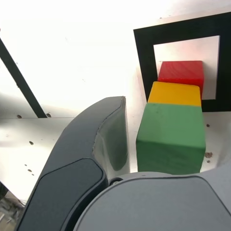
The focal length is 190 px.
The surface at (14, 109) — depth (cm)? 32.4 centimeters
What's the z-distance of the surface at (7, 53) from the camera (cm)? 25.4 centimeters
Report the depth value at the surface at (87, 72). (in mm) 236 millimeters
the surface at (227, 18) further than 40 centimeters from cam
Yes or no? no
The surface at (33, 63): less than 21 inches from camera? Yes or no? yes
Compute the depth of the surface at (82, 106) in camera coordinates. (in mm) 274 millimeters
